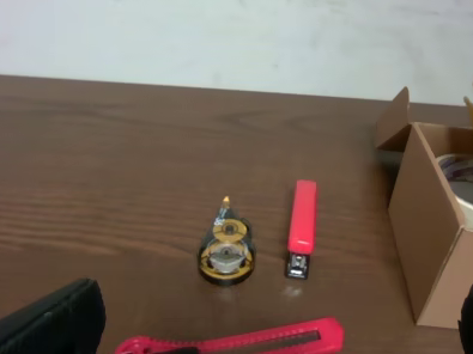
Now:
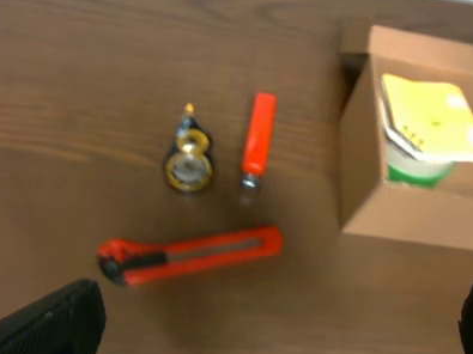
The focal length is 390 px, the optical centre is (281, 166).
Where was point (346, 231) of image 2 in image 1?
[421, 323]
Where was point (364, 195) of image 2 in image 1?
[439, 259]
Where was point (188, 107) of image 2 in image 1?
[225, 199]
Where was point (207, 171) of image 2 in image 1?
[247, 258]
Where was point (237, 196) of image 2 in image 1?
[283, 287]
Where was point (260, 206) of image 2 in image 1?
[311, 298]
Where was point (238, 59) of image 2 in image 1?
[274, 160]
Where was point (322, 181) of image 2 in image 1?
[380, 268]
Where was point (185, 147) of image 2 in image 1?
[221, 234]
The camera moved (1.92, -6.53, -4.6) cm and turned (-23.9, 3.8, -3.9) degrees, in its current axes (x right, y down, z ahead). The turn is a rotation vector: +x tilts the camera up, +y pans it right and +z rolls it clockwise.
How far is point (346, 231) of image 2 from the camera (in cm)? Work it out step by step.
Same point in image 1: (421, 323)
Lens distortion: small
Corrected for the turn = (421, 323) rotated by (23.9, -3.8, 3.9) degrees = (378, 159)
Shift in y = 159 - 231 = -72 px
Pixels from centre = 159 - 166 = -7 px
Depth = (focal length × move down - pixels from centre × move ahead) / shift = (390 × (-6.53) - (-7) × (-4.6)) / (-72) = (-2546.7 - 32.2) / (-72) = -2578.9 / (-72) = 35.8 cm
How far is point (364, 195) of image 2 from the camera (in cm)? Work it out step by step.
Same point in image 1: (439, 259)
Lens distortion: small
Corrected for the turn = (439, 259) rotated by (23.9, -3.8, 3.9) degrees = (406, 103)
Shift in y = 103 - 195 = -92 px
Pixels from centre = 103 - 166 = -63 px
Depth = (focal length × move down - pixels from centre × move ahead) / shift = (390 × (-6.53) - (-63) × (-4.6)) / (-92) = (-2546.7 - 289.8) / (-92) = -2836.5 / (-92) = 30.8 cm
